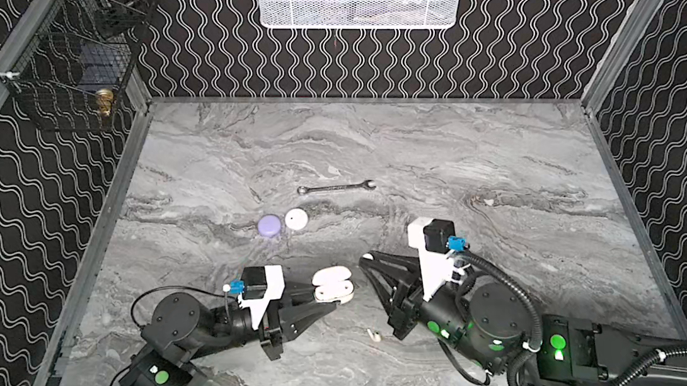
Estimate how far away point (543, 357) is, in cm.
49.9
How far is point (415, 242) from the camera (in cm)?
54.9
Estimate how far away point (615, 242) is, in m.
0.980
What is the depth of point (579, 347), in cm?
50.7
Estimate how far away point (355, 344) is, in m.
0.851
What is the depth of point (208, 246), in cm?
97.2
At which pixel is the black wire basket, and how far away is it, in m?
(74, 70), 0.949 m
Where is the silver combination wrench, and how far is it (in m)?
(368, 184), 1.062 m
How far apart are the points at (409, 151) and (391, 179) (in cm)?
9.7
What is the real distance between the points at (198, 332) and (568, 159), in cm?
92.4
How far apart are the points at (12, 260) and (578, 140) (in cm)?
120.9
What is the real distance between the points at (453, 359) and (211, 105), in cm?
89.0
